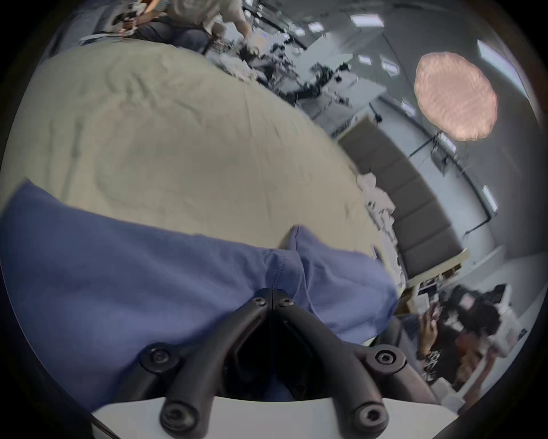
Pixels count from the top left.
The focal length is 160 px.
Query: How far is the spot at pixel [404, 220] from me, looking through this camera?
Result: ~67.4 centimeters
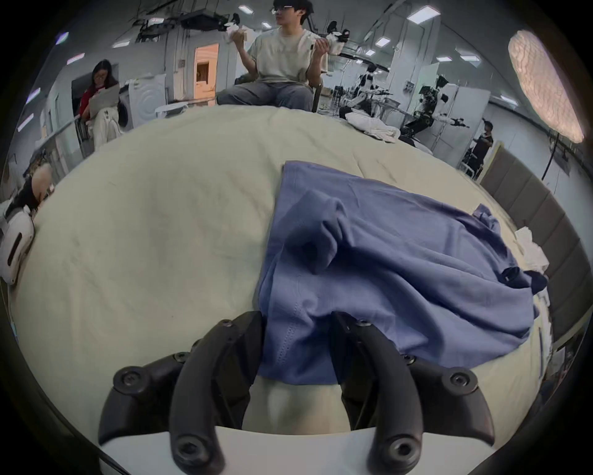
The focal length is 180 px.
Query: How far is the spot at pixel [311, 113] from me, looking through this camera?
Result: ~62.2 centimeters
